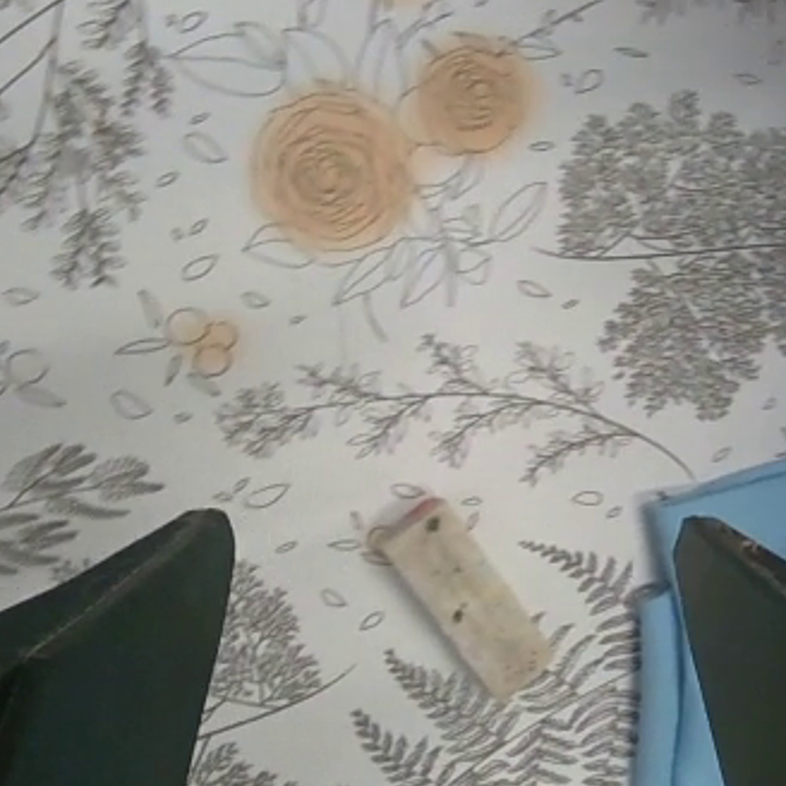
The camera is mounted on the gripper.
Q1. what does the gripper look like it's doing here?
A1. It seems to be lining up over a small block, probably to pick it up.

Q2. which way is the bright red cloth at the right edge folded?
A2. The item at the right edge is light blue, not red, and I can't tell for sure how it's folded.

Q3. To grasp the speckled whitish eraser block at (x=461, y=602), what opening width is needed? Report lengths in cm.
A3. 2.0

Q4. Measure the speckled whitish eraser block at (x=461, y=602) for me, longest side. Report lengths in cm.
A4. 5.7

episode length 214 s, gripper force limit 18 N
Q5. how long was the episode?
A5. 214 s

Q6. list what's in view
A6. Two dark gripper fingers, a small off-white block with dark specks, a light blue item at the right edge, and a white surface printed with plants and orange flowers.

